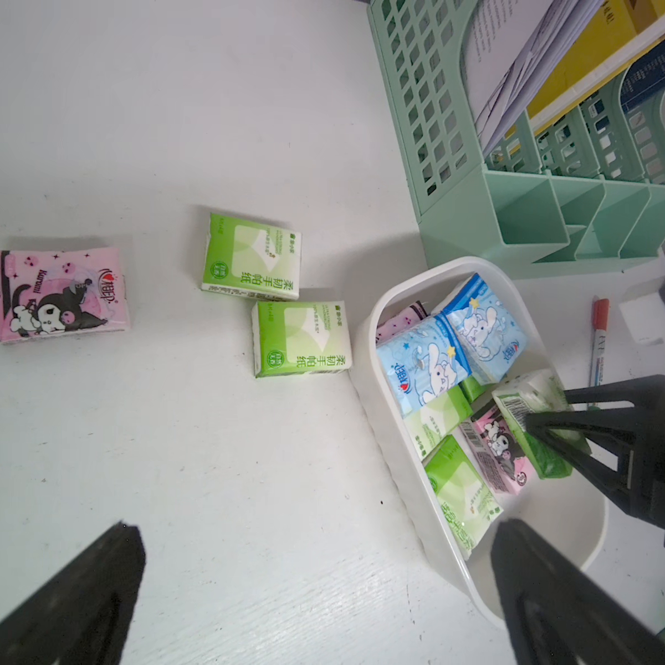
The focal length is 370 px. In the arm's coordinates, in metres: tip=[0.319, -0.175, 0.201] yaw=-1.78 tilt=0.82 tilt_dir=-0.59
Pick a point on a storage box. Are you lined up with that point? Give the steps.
Storage box: at (555, 530)
Where the gripper would land if lowered straight down: (220, 476)
Error right in the picture ≈ 0.289 m
Error up in the picture ≈ -0.048 m
Picture right, in the arm's axes = (cos(yaw), sin(yaw)) = (cos(-1.78), sin(-1.78)) = (-0.208, -0.978)
Picture up, in the arm's axes = (-sin(yaw), cos(yaw)) = (0.978, -0.208)
Move = error right × picture right + error up × picture up = 0.289 × (-0.208, -0.978) + (-0.048) × (0.978, -0.208) = (-0.107, -0.273) m
New position = tip + move = (0.319, -0.175) + (-0.107, -0.273) = (0.212, -0.448) m
Distance to move = √((-0.107)² + (-0.273)²) = 0.293 m
Lined up (within 0.02 m)? 0.293 ≥ 0.02, so no
